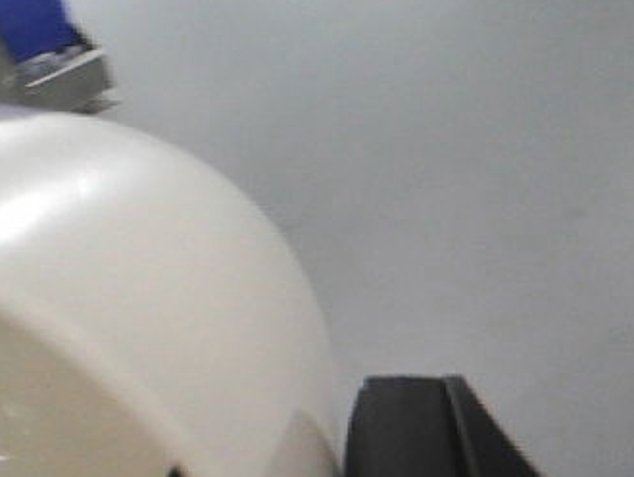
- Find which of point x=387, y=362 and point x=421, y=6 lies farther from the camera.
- point x=421, y=6
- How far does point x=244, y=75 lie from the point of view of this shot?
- about 5.5 feet
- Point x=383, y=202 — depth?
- about 4.7 feet
